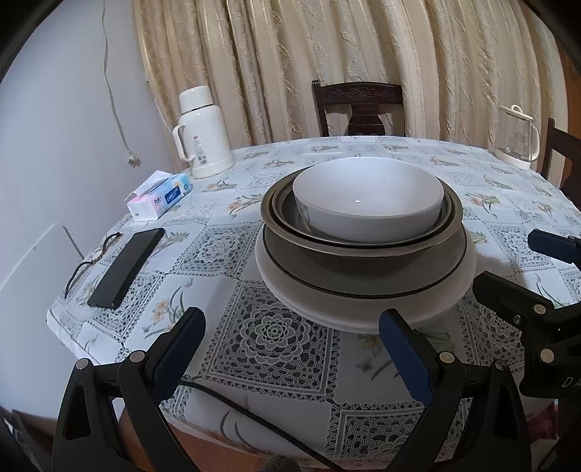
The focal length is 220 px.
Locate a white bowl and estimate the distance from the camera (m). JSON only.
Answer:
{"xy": [367, 207], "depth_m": 0.183}

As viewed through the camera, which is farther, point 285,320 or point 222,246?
point 222,246

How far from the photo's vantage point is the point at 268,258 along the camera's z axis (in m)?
0.17

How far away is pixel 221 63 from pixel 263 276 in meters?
0.98

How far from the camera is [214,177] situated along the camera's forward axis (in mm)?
517

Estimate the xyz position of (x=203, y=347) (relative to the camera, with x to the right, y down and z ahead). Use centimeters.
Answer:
(-7.3, 8.4, 16.2)

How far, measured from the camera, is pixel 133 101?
741mm

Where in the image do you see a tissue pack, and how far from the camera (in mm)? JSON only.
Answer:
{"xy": [158, 198], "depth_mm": 377}

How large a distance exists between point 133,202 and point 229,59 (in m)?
0.75

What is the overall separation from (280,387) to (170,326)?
122mm

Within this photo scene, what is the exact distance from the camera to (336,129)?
87.9cm

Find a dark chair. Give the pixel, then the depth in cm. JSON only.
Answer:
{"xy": [358, 109], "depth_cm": 77.2}

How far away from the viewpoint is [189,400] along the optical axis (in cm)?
12.4

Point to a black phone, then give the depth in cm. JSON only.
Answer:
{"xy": [125, 267], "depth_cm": 25.7}

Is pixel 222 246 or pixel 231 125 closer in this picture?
pixel 222 246

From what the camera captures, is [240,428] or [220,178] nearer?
[240,428]

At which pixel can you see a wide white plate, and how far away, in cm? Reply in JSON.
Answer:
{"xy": [367, 309], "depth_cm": 12.0}

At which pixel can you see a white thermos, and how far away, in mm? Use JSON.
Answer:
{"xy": [203, 134], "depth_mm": 479}

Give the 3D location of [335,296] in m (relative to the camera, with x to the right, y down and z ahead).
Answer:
(0.026, 0.030, 0.128)

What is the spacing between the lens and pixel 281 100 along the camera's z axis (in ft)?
2.50

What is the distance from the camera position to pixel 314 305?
0.439 feet

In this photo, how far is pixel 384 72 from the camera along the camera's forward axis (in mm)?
666

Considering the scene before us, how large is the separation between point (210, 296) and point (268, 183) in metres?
0.28
